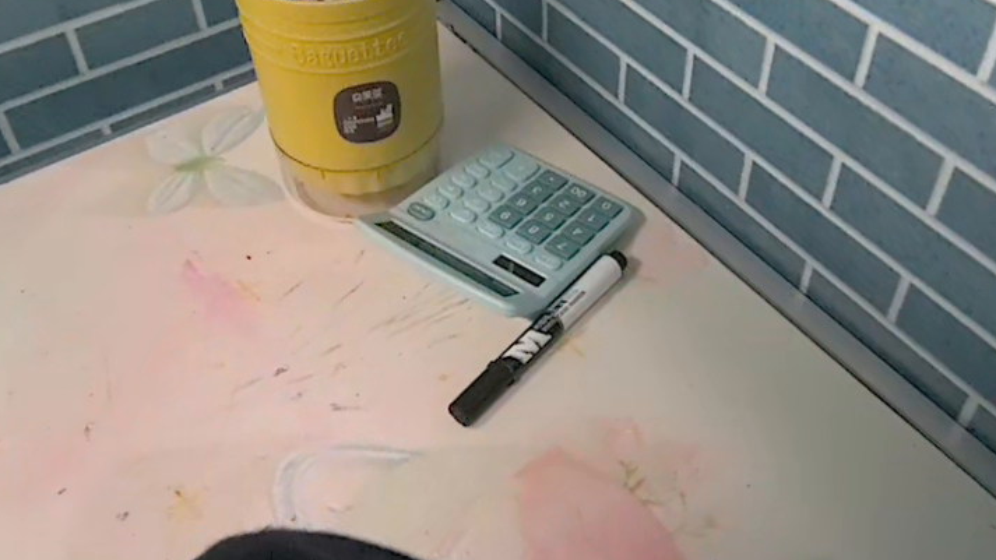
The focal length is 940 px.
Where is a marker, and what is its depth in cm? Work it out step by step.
Position in the image: (597, 282)
Opposite edges: (455, 419), (620, 254)
Apparent size = √((620 − 455)² + (419 − 254)²) = 233 px
Actual size ≈ 14.5 cm
Distance = focal length × actual size ÷ apparent size = 940 × 14.5 ÷ 233 = 58.5 cm
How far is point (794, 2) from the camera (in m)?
0.513
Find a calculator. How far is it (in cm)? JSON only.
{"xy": [503, 224], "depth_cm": 59.8}
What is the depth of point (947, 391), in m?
0.545
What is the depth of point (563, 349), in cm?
56.5
